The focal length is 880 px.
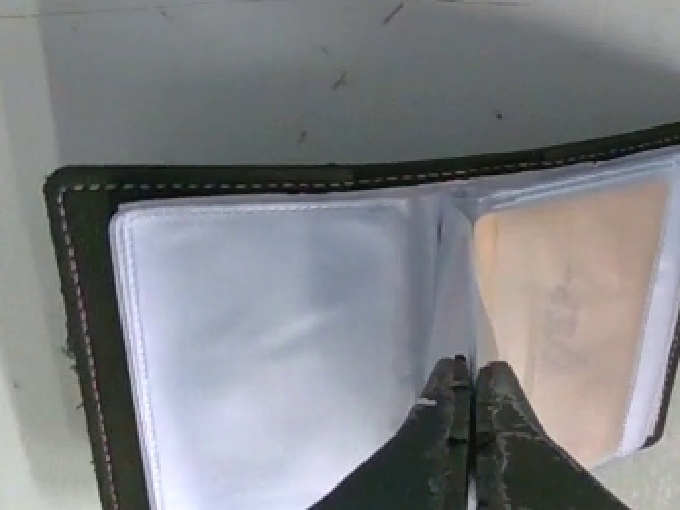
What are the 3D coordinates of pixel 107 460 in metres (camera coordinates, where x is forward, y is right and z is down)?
(0.206, -0.051, 0.046)

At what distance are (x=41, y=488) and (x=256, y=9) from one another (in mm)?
133

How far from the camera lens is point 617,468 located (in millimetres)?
262

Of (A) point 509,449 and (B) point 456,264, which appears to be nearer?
(A) point 509,449

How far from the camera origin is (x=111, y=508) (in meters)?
0.214

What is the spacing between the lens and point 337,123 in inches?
8.08

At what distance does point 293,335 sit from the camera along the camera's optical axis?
0.197m

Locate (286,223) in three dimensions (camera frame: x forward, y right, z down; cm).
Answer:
(18.5, -1.0, -0.6)

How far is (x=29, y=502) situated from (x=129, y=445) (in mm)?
52

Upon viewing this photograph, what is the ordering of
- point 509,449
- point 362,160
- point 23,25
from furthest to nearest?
point 362,160, point 23,25, point 509,449

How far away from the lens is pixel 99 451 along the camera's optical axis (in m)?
0.204

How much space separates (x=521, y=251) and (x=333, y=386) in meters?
0.053

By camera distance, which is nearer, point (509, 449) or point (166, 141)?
point (509, 449)

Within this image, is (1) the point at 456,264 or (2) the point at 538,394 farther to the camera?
(2) the point at 538,394

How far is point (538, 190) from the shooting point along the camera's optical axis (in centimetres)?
19.2

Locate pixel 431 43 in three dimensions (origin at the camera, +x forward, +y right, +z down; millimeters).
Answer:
(200, 21, -48)

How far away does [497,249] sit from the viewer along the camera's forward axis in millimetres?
195

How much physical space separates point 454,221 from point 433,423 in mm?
85

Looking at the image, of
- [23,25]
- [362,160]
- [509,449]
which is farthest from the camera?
[362,160]

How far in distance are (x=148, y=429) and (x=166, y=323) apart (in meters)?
0.027

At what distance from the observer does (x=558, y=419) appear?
0.224 metres

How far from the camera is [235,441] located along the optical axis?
0.679ft

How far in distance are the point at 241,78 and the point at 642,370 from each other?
126mm
